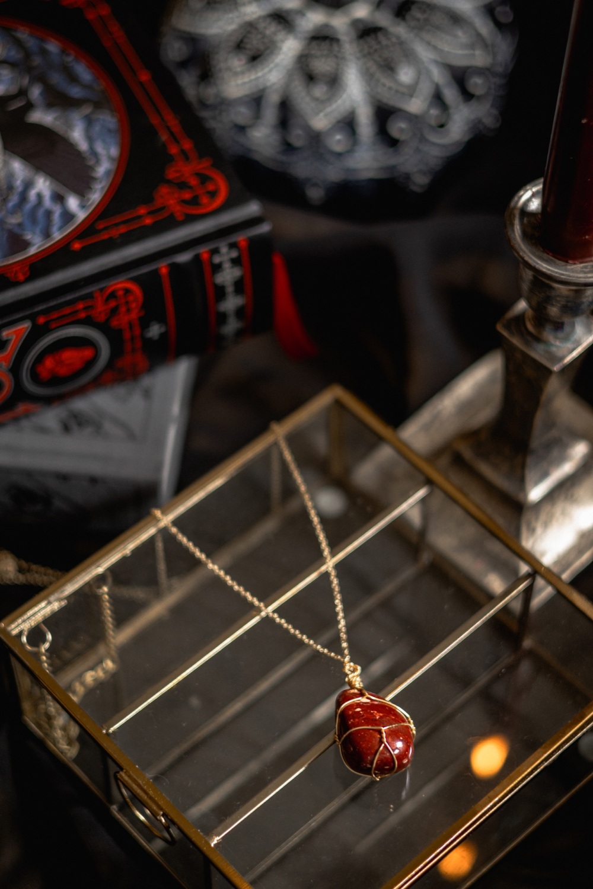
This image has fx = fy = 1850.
The red jasper pendant @ 372,734 lies at a distance from the gold chain necklace @ 354,706 of about 0.4 inches.
To grasp the red jasper pendant @ 372,734, the gripper must open about 0.8 inches.
At its longest, the metal clasp on box @ 147,805 measures roughly 1.0 inches.
Relative to the camera, the gold chain necklace @ 354,706 sits at a depth of 19.8 inches.
